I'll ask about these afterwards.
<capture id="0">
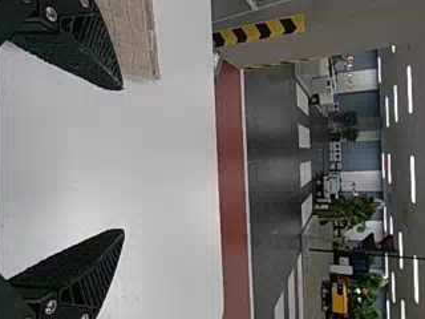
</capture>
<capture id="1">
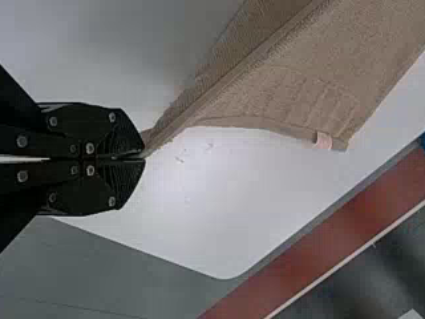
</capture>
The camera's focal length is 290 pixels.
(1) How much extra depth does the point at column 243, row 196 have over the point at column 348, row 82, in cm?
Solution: 7.4 cm
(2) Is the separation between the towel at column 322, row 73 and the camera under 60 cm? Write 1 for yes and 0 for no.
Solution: 1
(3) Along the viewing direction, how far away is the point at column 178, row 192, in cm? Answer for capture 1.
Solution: 34.6 cm
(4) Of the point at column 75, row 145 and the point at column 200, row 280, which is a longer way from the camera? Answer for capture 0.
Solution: the point at column 200, row 280
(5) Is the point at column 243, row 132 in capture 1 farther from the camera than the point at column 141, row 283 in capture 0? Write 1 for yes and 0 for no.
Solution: 0
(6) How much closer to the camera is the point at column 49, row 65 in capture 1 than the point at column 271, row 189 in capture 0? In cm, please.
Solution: 393.5 cm
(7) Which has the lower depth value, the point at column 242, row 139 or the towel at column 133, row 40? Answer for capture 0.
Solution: the towel at column 133, row 40
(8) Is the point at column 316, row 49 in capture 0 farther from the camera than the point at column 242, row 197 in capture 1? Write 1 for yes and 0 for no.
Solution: 1
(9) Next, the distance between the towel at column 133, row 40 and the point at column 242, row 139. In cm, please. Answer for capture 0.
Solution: 280.8 cm
